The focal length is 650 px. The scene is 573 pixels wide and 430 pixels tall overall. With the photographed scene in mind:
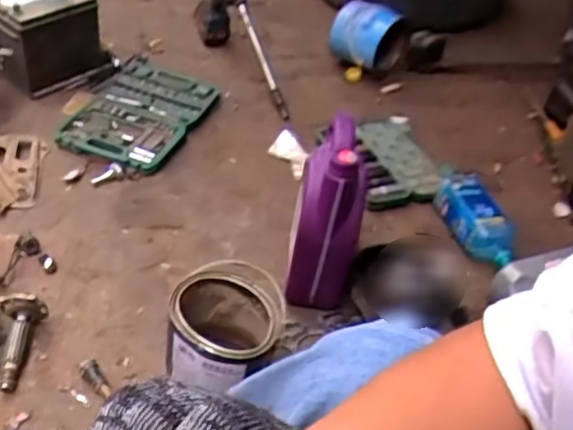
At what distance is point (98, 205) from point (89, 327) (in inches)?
10.91

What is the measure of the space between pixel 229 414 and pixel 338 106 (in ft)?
4.918

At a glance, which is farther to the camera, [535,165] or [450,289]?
[535,165]

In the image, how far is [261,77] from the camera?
155.9cm

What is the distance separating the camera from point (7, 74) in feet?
4.389

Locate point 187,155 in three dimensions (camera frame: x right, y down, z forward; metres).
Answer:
(-0.205, -0.121, 1.326)

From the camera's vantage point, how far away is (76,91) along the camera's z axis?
4.589ft

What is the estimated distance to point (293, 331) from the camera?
3.464 feet

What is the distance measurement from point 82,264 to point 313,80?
0.770 m

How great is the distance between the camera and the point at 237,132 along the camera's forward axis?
4.687 ft

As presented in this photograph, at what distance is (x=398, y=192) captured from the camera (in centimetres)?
133.5

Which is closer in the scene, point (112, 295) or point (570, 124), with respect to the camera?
point (112, 295)

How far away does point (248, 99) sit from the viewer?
5.000 ft

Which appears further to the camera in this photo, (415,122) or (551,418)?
(415,122)

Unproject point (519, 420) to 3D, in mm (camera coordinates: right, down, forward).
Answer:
(121, 109, 359)

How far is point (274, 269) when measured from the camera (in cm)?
112.9

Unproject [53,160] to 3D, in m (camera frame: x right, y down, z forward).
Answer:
(-0.467, -0.110, 1.260)

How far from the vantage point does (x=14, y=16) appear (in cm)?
131.4

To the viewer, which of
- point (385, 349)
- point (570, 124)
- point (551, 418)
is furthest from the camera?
point (570, 124)

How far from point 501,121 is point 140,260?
977 millimetres

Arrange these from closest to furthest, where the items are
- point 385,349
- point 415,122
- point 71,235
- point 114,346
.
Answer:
1. point 385,349
2. point 114,346
3. point 71,235
4. point 415,122

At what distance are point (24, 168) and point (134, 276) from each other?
333 millimetres

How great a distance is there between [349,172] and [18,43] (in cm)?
79.0
